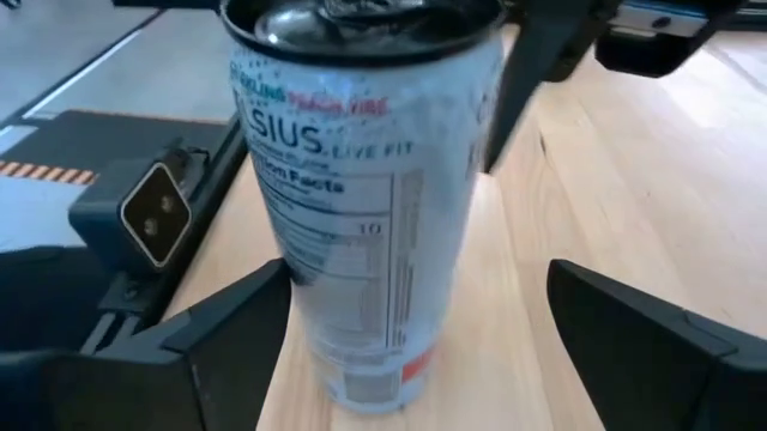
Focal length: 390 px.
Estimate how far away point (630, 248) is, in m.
0.236
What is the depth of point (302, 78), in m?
0.062
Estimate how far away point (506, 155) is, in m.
0.302
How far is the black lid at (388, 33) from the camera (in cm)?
6.7
